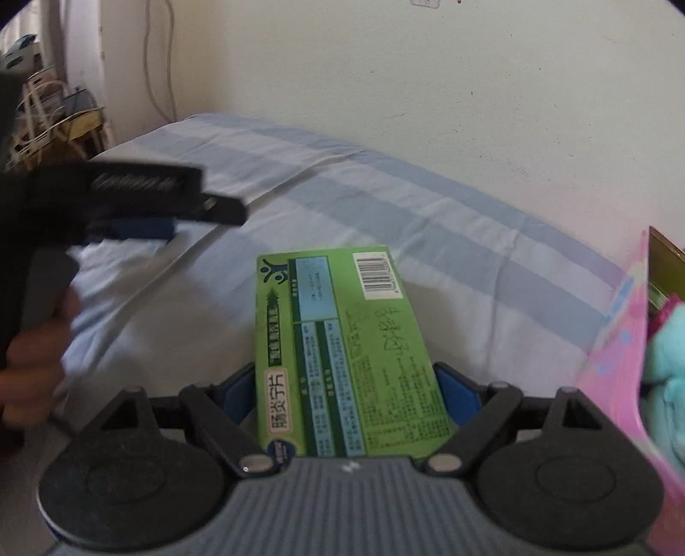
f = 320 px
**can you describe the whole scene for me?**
a black gripper is around a green printed box lying on a blue and white striped sheet, with a pale wall behind it. on the left there's a hand holding some blurry black equipment, and some clutter further back. at the right edge there's part of a pink container with something teal in it.

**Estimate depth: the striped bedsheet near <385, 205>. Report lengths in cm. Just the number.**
21.9

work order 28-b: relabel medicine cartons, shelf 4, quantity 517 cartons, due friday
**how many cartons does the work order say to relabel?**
517 cartons

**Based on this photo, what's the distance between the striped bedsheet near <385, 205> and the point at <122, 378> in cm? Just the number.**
19.3

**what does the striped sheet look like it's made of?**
some kind of woven fabric

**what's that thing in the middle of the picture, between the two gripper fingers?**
it's a green box with a barcode and chinese writing on it.

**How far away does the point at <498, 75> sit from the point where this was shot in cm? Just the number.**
23.4

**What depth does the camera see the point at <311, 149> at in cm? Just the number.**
28.0

